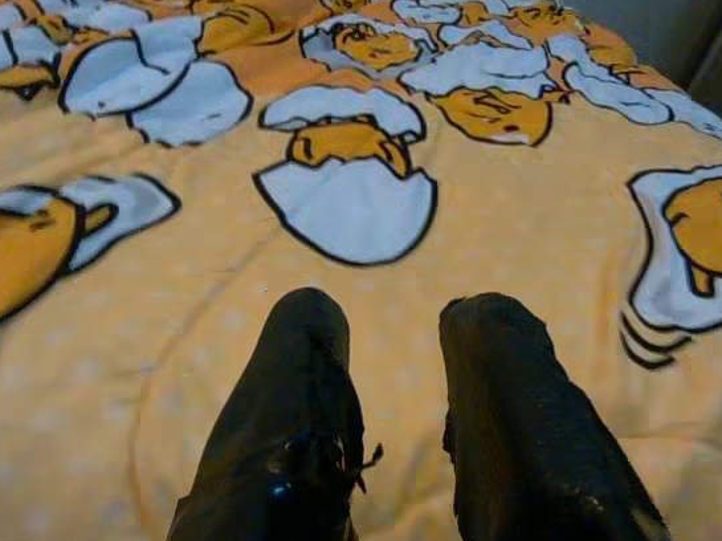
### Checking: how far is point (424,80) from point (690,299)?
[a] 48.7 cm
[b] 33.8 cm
[b]

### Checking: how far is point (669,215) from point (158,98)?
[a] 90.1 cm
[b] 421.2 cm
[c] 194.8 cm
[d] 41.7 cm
[d]

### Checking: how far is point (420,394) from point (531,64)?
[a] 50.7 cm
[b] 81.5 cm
[a]

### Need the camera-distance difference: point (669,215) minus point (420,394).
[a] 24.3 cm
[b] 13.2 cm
[b]

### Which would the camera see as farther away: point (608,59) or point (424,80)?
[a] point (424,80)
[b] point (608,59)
[b]

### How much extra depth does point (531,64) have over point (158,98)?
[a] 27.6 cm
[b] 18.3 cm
[b]

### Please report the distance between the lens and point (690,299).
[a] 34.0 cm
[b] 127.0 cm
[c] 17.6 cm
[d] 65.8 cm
[a]

